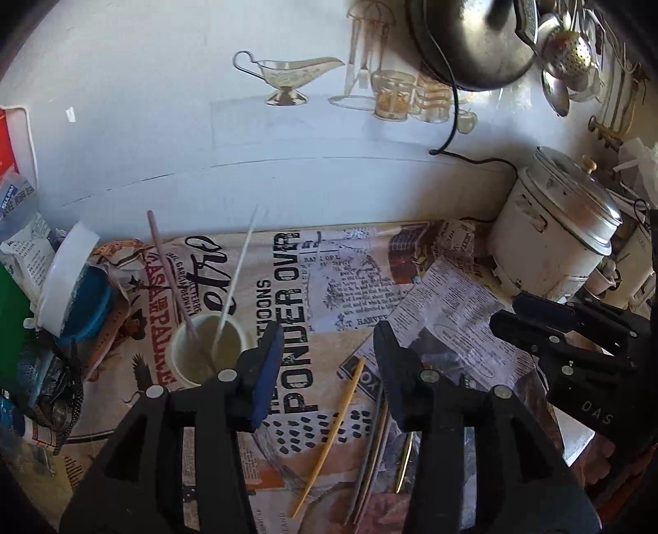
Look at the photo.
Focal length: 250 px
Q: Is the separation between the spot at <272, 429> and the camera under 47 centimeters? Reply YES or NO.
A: YES
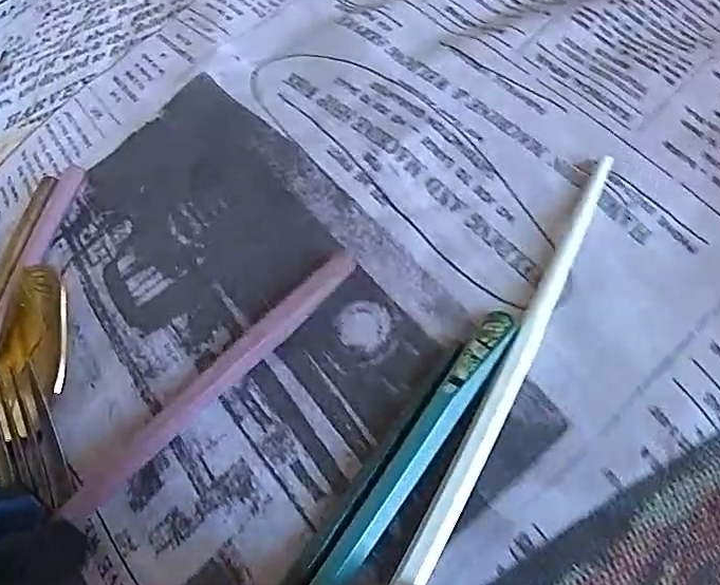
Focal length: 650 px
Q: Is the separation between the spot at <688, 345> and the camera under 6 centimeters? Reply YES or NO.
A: NO
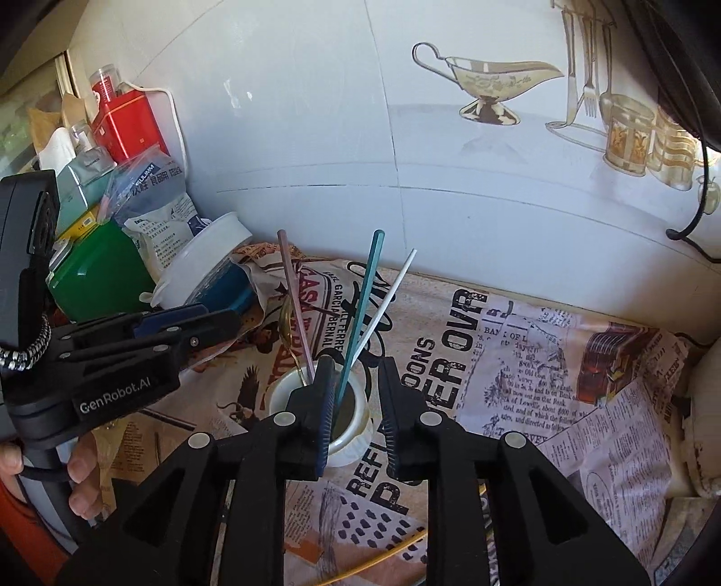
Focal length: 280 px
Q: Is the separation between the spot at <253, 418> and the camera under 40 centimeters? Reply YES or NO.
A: YES
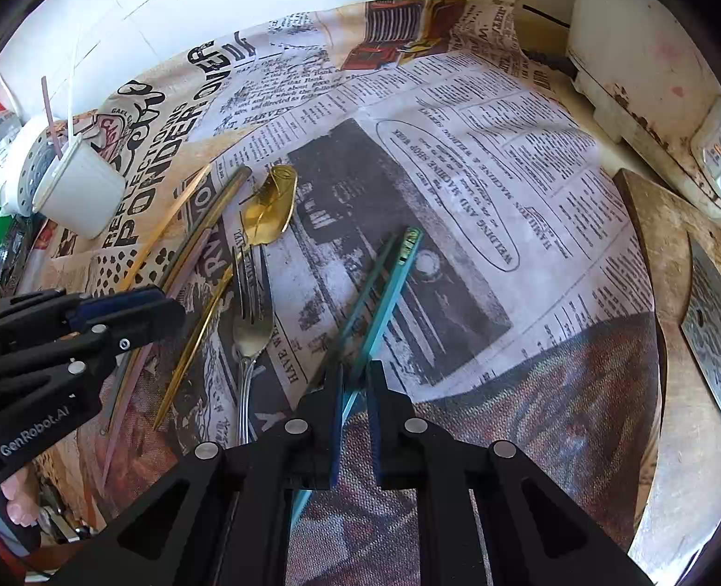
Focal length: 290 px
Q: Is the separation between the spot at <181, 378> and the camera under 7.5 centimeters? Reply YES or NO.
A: NO
